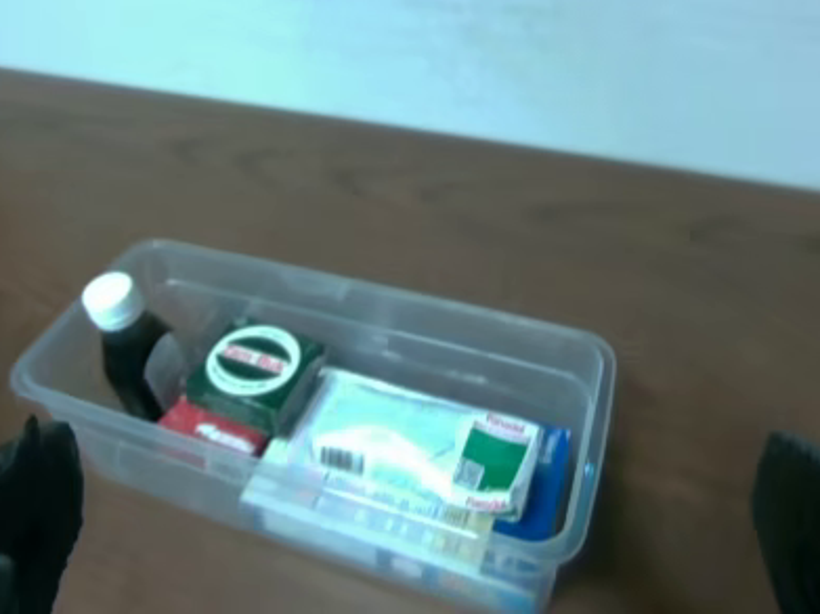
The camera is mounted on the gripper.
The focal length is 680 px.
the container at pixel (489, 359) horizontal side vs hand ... right
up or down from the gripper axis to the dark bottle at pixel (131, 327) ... down
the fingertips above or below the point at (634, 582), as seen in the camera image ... above
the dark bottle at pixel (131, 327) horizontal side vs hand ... left
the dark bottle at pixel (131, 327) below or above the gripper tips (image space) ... above
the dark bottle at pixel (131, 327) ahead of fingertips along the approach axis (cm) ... 26.9
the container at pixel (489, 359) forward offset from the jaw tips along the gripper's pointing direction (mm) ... 263
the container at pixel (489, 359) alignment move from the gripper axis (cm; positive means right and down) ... 4.2, 16.2
